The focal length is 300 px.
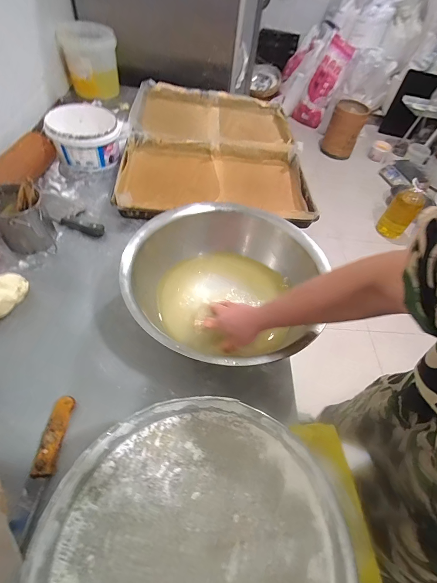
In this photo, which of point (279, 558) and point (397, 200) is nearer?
point (279, 558)

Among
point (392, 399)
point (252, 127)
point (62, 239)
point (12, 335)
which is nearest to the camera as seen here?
point (392, 399)

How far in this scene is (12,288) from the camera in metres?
0.636

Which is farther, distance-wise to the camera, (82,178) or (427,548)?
(82,178)

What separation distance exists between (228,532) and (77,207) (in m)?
0.846

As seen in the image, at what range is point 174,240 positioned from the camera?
700 mm

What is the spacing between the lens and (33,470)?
46.2cm

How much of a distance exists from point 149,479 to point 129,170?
795mm

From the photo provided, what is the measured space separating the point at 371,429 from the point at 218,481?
1.049 ft

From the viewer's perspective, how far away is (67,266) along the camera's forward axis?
0.748 m

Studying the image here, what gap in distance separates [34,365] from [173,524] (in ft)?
1.455

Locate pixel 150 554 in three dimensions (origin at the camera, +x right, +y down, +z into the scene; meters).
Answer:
(-0.073, 0.281, 0.303)

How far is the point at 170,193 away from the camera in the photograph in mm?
915

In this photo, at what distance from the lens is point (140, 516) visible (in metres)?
0.325

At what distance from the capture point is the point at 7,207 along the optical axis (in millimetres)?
760

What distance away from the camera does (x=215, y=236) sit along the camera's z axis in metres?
0.733

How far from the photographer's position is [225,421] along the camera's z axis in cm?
39.7

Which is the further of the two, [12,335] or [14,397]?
[12,335]

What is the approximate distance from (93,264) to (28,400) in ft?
1.118

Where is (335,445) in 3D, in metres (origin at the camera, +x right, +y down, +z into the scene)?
(0.175, 0.230, 0.420)

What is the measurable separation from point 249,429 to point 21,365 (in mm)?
480

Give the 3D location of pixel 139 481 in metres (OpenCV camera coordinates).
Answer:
(-0.095, 0.229, 0.349)

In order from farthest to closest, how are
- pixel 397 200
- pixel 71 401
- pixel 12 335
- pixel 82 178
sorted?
1. pixel 397 200
2. pixel 82 178
3. pixel 12 335
4. pixel 71 401
